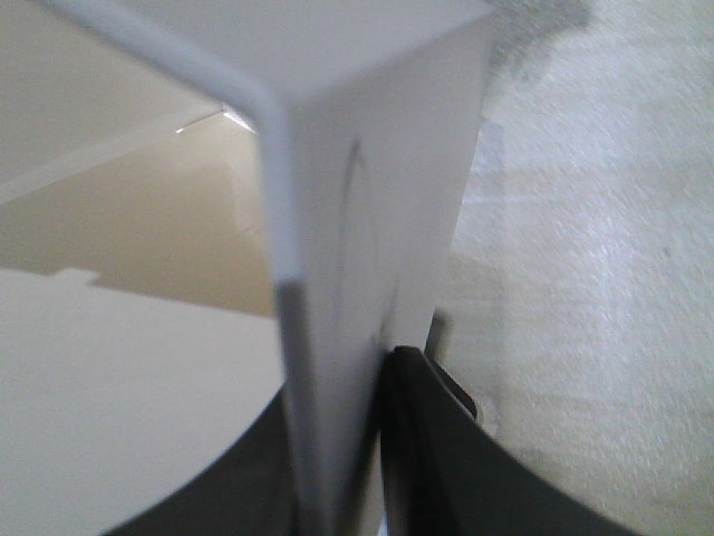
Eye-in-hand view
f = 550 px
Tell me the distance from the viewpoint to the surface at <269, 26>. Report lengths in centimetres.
The depth is 7.4 cm.
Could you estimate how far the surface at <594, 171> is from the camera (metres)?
Maybe 0.670 m.
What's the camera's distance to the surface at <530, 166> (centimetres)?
Around 69.6 cm.
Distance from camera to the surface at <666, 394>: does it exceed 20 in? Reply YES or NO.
YES
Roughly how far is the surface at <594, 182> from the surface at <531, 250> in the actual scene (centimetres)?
Estimated: 11.0 cm.
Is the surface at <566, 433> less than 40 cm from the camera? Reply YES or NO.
NO
